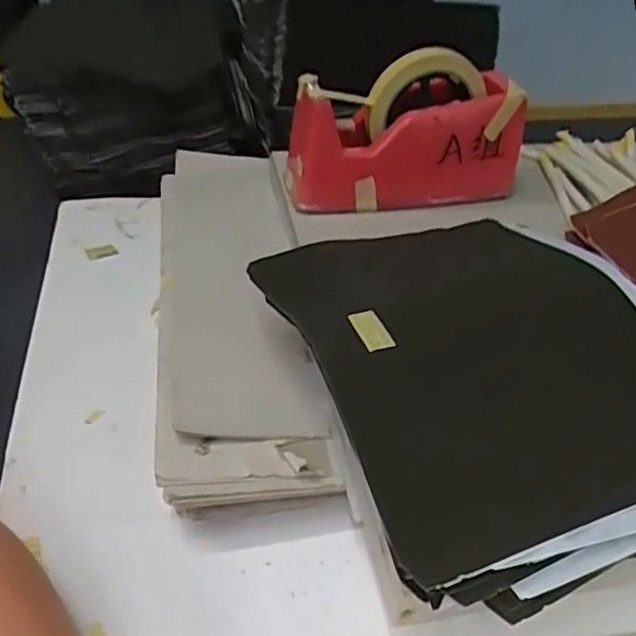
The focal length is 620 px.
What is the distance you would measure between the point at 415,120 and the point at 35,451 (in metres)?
0.376

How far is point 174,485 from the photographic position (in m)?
0.348

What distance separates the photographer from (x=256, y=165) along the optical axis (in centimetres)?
62.6

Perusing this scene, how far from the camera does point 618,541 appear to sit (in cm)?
30.2

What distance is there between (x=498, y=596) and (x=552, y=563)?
0.033 m

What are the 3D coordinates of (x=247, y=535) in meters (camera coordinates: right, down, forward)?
(-0.043, 0.131, 0.372)

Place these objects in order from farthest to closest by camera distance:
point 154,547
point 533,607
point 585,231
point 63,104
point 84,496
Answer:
point 63,104
point 585,231
point 84,496
point 154,547
point 533,607

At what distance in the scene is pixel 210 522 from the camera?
14.66 inches

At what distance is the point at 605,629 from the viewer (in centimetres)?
34.3

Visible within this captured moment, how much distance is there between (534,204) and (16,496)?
0.463m

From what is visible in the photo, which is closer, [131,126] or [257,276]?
[257,276]

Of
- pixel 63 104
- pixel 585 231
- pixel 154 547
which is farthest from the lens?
pixel 63 104

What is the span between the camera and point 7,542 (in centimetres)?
31.1

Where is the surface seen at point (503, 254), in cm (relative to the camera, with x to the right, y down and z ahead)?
(12.7, -4.3, 42.3)

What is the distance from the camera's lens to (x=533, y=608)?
0.947 feet

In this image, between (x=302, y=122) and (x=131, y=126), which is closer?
(x=302, y=122)

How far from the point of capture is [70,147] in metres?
0.599

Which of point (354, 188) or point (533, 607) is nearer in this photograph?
point (533, 607)

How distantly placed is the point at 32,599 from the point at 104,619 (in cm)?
5.4

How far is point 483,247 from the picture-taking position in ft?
1.421

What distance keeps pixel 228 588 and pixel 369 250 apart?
231 mm

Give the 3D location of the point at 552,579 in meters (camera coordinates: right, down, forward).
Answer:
(0.111, 0.124, 0.294)

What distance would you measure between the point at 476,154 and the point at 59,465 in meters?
0.405
